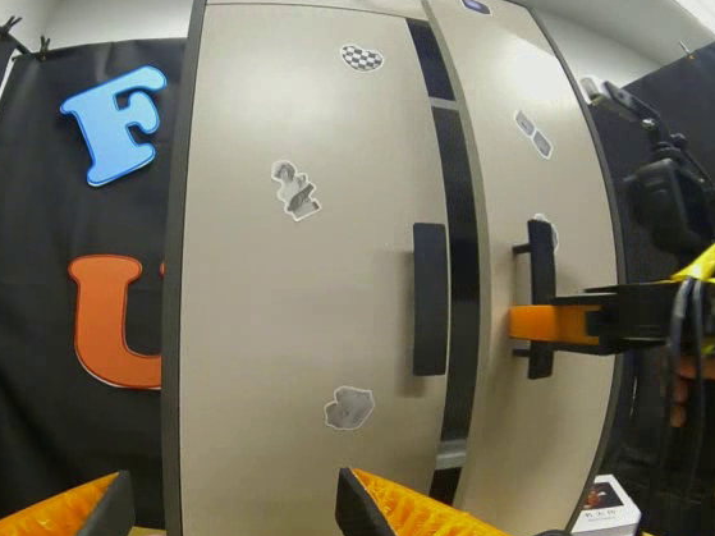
Input: Give the depth of pixel (152,151) relative to the camera.
Output: 0.712 m
Input: As seen in the photo, which lies farther from the camera: pixel (28,340) or pixel (485,270)?
Output: pixel (28,340)
Input: Is pixel (212,352) or is pixel (58,248) the farther one from the camera?
Output: pixel (58,248)
Input: Which is at less depth: pixel (458,172) or pixel (0,232)?
Output: pixel (458,172)
Input: How far is pixel (212,352) from pixel (28,340)?
Output: 0.536 m
Input: Estimate, in the real 3D scene, the distance from pixel (458,172) to pixel (0,232).
Output: 0.776 m
Input: Give me the direct distance from pixel (152,151) to pixel (58,248).
Output: 0.291 m
